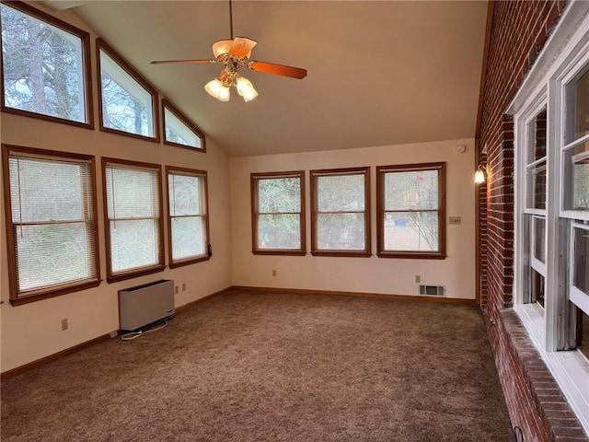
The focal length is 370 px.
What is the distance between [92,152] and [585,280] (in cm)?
453

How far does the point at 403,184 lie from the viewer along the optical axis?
19.3ft

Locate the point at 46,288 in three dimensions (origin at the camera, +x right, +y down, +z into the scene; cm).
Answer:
(-250, 68, 371)

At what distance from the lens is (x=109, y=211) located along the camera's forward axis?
4.45 m

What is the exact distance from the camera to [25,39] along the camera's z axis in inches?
142

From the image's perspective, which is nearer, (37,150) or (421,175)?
(37,150)

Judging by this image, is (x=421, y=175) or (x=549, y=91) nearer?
(x=549, y=91)

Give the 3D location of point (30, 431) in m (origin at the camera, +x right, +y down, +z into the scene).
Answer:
(-1.84, 1.46, 2.56)

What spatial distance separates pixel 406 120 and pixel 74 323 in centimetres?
488

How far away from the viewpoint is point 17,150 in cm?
345

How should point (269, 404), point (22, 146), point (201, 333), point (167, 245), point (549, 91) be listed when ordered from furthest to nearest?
1. point (167, 245)
2. point (201, 333)
3. point (22, 146)
4. point (269, 404)
5. point (549, 91)

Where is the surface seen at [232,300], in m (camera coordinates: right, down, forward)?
(-1.03, 1.32, 6.10)

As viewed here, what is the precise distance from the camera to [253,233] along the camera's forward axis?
6.79m

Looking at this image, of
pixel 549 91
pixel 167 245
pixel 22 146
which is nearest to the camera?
pixel 549 91

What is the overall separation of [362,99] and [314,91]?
25.6 inches

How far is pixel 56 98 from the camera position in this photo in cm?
386

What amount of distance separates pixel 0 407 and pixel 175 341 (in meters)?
1.64

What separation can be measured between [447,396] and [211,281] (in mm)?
4339

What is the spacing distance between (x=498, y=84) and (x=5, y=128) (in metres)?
4.31

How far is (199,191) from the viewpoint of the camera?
6133 mm

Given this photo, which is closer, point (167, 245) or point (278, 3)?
point (278, 3)

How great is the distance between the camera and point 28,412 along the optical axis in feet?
9.19

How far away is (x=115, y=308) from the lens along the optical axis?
4.48 m
